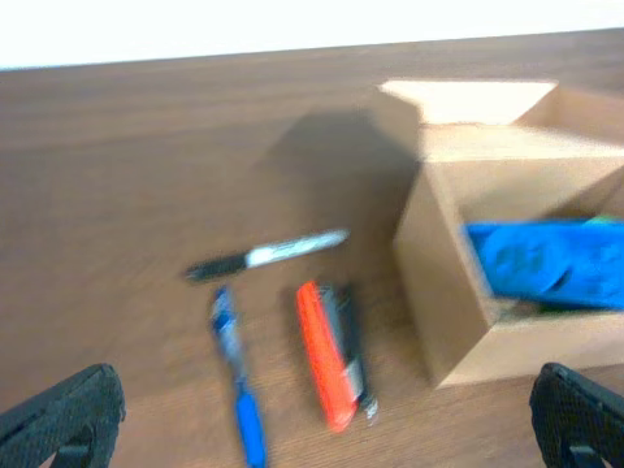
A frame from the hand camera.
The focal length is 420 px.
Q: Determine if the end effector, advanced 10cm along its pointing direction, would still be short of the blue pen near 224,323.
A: Yes
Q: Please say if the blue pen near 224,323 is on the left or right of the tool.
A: Left
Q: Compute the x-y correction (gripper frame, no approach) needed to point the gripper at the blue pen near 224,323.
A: 7.9cm left / 12.3cm down
